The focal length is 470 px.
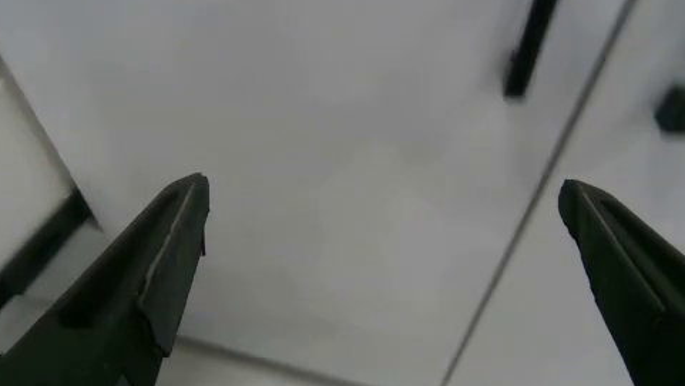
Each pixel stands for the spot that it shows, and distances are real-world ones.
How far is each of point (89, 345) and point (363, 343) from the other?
0.482 metres

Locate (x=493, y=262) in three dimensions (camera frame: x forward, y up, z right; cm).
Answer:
(37.6, -5.7, 12.4)

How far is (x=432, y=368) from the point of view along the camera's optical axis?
521mm

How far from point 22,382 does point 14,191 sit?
45.8 centimetres

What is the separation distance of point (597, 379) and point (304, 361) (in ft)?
1.115

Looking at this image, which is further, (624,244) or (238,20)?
(238,20)

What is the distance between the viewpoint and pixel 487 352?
46.4cm

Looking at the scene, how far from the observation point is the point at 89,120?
14.88 inches

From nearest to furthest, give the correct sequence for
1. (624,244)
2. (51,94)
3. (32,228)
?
(624,244)
(51,94)
(32,228)

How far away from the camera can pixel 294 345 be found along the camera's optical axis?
1.894 ft

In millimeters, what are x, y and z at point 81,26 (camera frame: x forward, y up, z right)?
(310, 110, -172)

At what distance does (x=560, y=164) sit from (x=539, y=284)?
12.6 cm

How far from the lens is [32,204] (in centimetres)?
46.1

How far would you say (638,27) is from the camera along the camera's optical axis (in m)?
0.232

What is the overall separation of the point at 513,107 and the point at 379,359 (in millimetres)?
365

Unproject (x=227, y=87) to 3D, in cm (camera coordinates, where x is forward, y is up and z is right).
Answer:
(31.7, 7.1, -7.8)

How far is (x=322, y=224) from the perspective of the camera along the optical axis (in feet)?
1.299

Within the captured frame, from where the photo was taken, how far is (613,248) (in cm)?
9.8

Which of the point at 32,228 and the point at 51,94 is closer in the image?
the point at 51,94

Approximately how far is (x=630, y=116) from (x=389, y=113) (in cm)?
14.0

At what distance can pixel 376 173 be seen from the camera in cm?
33.9

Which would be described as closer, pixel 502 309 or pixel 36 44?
pixel 36 44

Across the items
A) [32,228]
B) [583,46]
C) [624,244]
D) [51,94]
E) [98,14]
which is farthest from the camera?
[32,228]
